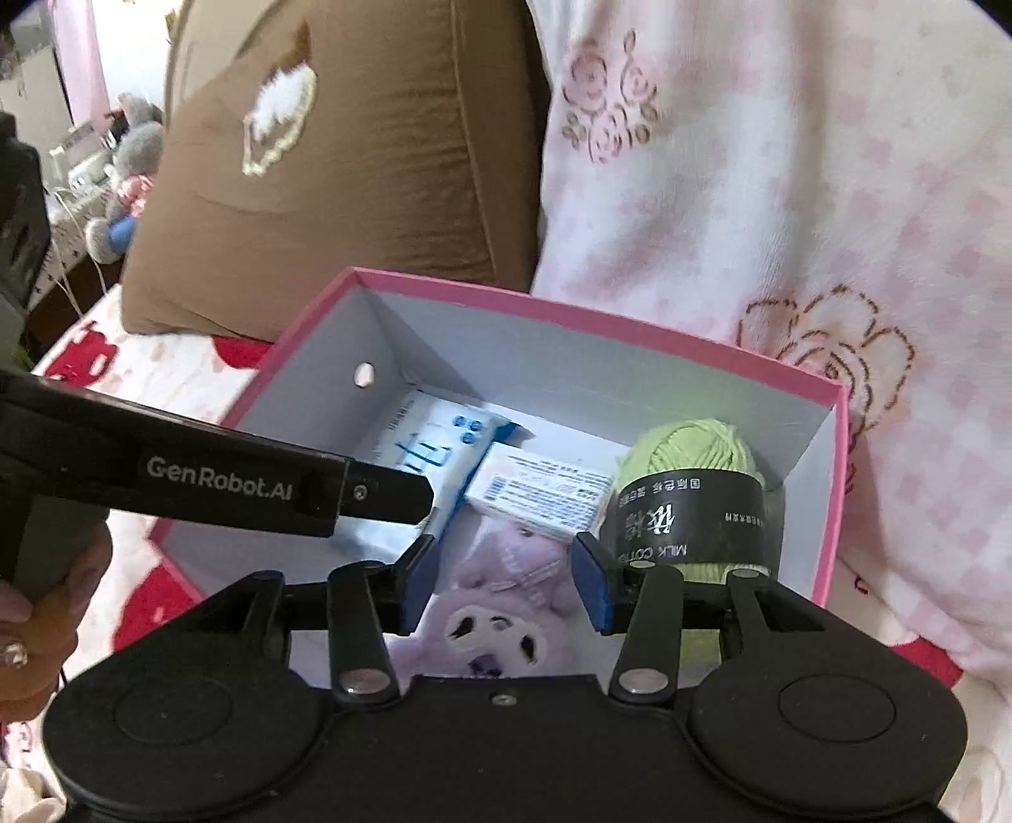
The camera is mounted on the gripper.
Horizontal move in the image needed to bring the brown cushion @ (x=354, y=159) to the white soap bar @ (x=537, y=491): right.
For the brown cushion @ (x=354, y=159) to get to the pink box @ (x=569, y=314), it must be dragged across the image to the right.
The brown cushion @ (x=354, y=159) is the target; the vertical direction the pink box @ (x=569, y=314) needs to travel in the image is up.
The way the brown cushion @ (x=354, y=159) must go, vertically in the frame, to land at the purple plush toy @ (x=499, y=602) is down.
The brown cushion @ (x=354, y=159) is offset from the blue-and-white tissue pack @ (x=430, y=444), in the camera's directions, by 55 millimeters left, 191 millimeters up and 25 millimeters back.
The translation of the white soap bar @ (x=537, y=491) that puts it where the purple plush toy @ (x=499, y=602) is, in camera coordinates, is 21 millimeters left, 50 millimeters down and 39 millimeters back.
